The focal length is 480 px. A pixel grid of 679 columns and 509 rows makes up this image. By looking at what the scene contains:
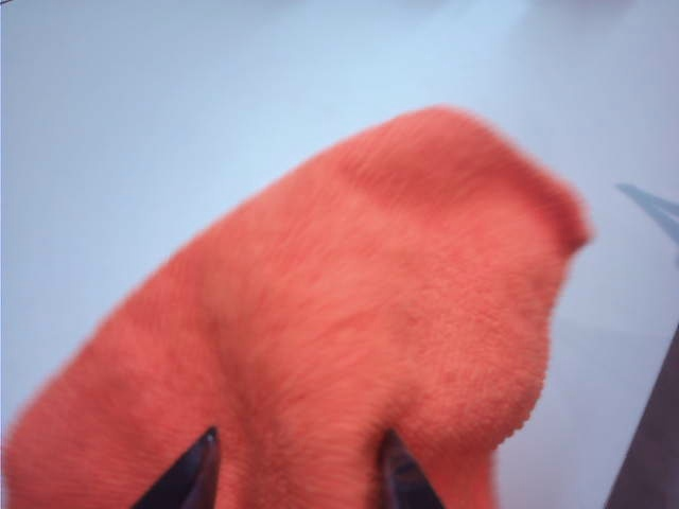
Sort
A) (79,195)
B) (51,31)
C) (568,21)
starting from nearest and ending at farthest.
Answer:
(79,195), (51,31), (568,21)

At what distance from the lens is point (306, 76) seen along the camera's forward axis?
15.29 inches

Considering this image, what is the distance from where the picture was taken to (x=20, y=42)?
362 millimetres

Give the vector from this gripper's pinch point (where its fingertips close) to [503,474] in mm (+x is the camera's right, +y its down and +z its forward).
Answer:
(88, 74, 153)

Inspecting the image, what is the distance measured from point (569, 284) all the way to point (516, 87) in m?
0.195

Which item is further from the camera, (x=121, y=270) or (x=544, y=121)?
(x=544, y=121)

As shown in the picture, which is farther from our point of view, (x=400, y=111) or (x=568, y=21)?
(x=568, y=21)

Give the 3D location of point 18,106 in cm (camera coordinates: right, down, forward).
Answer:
(-22.5, -10.2, 32.9)

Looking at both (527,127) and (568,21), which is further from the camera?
(568,21)

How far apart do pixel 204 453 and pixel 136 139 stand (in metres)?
0.294

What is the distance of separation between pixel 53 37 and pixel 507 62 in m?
0.377

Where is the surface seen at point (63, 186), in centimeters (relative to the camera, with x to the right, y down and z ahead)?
(-17.7, -4.3, 30.1)

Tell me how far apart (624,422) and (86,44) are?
0.450 m

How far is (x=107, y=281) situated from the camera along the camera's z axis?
272 mm

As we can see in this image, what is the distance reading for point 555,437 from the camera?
262 millimetres

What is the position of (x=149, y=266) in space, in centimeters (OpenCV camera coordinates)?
(-11.6, 0.6, 28.1)

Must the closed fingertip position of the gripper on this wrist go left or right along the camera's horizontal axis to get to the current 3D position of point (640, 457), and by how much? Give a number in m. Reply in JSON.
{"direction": "right", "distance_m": 0.168}

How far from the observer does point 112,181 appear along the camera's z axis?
0.308 metres

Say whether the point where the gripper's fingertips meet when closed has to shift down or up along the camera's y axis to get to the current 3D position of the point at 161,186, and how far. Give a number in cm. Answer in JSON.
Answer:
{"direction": "up", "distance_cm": 8.3}

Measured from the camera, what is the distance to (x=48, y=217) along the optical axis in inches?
11.33

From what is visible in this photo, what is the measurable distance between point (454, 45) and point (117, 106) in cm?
29.1

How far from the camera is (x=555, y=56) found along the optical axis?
0.454 meters

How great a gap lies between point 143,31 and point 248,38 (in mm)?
82

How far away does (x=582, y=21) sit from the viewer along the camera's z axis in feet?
1.626

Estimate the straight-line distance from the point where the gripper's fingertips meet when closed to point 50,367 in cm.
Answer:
20.6

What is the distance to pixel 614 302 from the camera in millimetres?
315

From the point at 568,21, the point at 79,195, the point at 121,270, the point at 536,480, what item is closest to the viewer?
the point at 536,480
